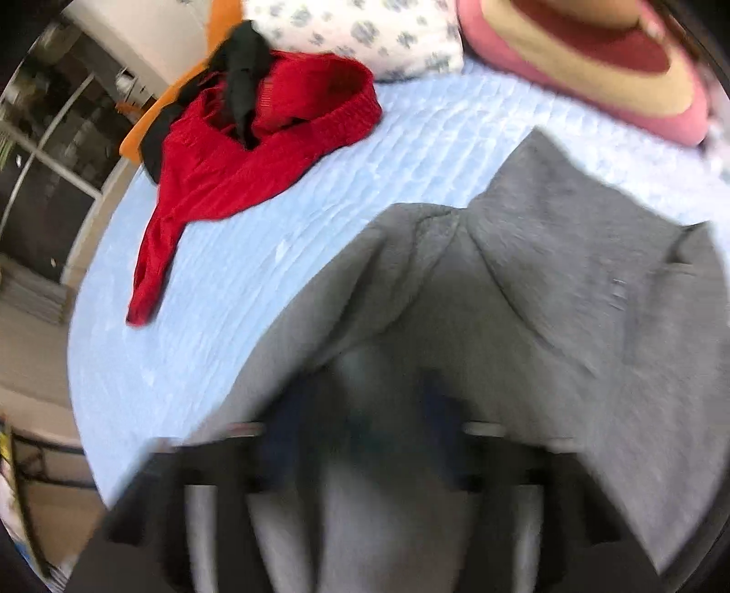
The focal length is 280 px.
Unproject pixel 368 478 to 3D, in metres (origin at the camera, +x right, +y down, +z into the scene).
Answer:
(0.001, 0.088, 0.120)

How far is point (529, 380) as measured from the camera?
0.393 ft

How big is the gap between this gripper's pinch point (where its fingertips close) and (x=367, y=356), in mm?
14

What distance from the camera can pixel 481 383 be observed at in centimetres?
12.2

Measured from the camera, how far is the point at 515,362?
0.396ft

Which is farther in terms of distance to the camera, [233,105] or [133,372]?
[133,372]

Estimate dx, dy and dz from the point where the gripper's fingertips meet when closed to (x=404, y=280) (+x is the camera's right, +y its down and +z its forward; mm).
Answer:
(18, -48, 14)

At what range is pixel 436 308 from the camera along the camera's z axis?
0.137 metres

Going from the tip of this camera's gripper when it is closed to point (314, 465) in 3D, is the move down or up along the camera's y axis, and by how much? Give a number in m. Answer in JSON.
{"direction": "down", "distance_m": 0.050}

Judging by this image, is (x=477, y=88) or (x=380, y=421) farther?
(x=477, y=88)

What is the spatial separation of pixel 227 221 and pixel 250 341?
174 mm

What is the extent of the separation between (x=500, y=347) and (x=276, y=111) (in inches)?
10.21

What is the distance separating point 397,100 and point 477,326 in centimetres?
28.2

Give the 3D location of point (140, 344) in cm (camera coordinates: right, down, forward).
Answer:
(-33.0, 6.1, 30.8)

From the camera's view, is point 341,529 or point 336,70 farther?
point 336,70

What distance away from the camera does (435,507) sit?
0.350ft

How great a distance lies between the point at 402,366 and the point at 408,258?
0.182 ft

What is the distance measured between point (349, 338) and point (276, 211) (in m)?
0.191

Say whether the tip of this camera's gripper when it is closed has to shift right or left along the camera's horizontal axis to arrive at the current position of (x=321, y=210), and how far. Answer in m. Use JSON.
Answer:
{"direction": "left", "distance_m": 0.041}

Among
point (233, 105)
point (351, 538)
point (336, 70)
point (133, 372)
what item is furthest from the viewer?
point (133, 372)

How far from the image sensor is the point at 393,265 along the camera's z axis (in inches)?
5.61

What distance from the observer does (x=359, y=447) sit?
0.127 metres

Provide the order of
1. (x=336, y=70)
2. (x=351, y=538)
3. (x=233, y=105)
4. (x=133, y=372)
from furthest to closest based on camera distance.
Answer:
(x=133, y=372) > (x=233, y=105) > (x=336, y=70) > (x=351, y=538)

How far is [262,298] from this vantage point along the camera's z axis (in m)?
0.225

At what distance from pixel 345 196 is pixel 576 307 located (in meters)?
0.199

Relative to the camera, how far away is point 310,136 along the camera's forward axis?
23.5cm

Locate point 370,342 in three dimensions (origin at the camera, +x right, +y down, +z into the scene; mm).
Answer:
(2, 20, 141)
